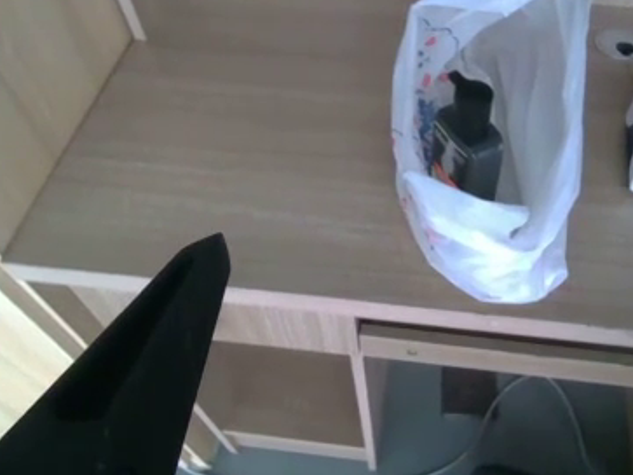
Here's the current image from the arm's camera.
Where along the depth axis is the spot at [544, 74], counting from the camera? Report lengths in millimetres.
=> 555 millimetres
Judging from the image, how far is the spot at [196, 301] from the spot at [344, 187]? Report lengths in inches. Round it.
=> 19 inches
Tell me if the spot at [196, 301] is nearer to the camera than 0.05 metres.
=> No
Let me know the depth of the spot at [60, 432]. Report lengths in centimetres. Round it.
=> 8 centimetres
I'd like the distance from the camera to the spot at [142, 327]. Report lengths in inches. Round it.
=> 4 inches
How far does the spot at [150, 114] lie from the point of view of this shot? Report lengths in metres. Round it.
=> 0.67 metres
